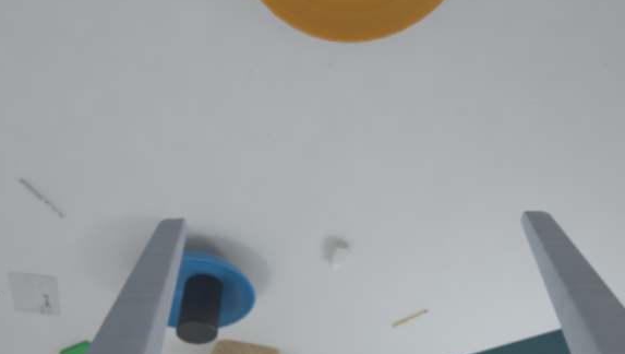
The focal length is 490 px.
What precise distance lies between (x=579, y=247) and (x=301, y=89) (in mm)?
416

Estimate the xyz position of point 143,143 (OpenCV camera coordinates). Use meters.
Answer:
(-0.162, -0.032, 0.471)

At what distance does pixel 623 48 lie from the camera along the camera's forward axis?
1.384ft

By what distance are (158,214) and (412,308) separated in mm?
368

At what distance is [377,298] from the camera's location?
0.662 meters

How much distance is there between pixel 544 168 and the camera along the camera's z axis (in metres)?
0.514

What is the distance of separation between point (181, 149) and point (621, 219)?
0.506 metres

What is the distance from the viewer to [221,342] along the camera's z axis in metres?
0.712

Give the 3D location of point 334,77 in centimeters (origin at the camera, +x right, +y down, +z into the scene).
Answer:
(1.9, -8.8, 43.0)

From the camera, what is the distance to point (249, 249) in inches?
22.94

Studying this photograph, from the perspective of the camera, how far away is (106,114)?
17.60 inches

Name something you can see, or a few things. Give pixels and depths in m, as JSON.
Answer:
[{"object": "tile", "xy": [75, 352], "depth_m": 0.708}, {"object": "cylinder", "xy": [200, 309], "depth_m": 0.562}]

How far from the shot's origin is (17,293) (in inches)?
24.39

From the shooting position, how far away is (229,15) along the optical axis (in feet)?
1.276
